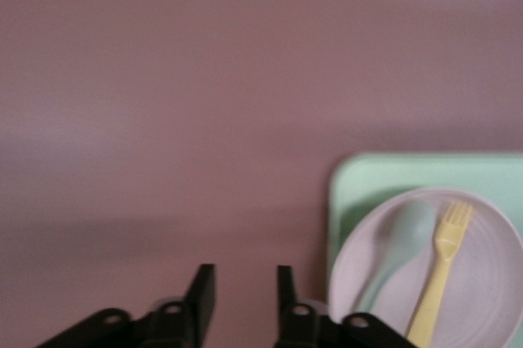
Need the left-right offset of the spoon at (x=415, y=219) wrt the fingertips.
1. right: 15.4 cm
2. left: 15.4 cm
1. right: 15.4 cm

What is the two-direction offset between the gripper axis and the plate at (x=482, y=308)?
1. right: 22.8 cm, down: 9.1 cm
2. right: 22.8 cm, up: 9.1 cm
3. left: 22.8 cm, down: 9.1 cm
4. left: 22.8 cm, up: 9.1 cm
1. right: 22.8 cm, down: 9.1 cm

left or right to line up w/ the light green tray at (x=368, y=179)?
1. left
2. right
2. right

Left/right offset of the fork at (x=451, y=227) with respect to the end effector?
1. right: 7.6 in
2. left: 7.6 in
1. right: 7.6 in

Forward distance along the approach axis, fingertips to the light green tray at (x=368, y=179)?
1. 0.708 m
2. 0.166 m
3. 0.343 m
2. 0.166 m

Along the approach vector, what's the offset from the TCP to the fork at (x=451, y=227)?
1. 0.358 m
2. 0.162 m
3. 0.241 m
2. 0.162 m

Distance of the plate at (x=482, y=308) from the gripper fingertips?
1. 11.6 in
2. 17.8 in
1. 11.6 in

